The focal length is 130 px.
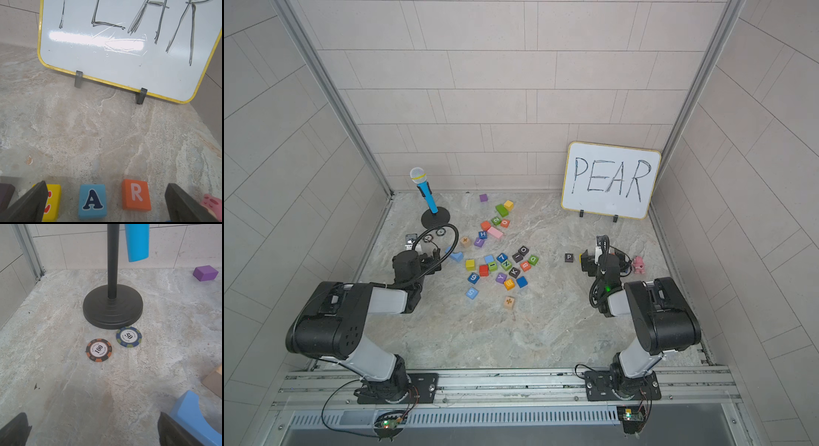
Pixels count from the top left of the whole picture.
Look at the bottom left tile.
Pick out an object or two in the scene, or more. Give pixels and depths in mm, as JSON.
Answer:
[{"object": "microphone stand", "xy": [113, 308], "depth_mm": 242}, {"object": "blue arch block", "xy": [201, 418], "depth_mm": 124}]

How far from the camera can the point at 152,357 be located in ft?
0.646

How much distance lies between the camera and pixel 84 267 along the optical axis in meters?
0.394

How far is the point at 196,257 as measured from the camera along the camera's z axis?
35.6 cm

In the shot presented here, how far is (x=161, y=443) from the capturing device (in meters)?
0.090

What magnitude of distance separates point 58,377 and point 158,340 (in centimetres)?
15.6

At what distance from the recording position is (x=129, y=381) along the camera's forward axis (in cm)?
17.4

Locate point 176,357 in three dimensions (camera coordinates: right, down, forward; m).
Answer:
(0.087, 0.030, 0.197)

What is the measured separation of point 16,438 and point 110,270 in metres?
0.219

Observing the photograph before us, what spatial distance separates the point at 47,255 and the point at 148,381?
1.371 ft

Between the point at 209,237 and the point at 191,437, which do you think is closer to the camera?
the point at 191,437

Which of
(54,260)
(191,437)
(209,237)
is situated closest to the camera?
(191,437)

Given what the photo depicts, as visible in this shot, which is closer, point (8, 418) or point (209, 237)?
point (8, 418)

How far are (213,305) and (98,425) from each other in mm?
265

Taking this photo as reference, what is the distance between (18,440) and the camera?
7.2 cm

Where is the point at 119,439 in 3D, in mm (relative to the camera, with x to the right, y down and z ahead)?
(8, 100, 136)

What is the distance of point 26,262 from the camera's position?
1.190 ft

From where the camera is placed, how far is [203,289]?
11.68 inches
